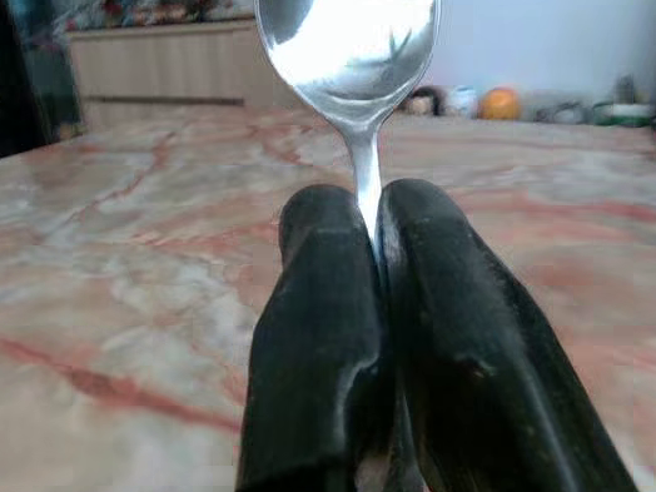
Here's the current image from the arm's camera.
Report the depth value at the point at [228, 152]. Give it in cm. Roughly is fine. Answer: The depth is 72 centimeters.
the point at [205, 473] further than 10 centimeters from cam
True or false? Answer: true
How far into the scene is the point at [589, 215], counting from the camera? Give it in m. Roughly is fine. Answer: The depth is 0.47 meters.
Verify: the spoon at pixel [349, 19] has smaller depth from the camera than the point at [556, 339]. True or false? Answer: false
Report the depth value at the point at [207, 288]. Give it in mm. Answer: About 373 millimeters from the camera.
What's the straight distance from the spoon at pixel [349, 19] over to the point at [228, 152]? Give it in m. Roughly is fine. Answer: I'd say 0.64 meters.
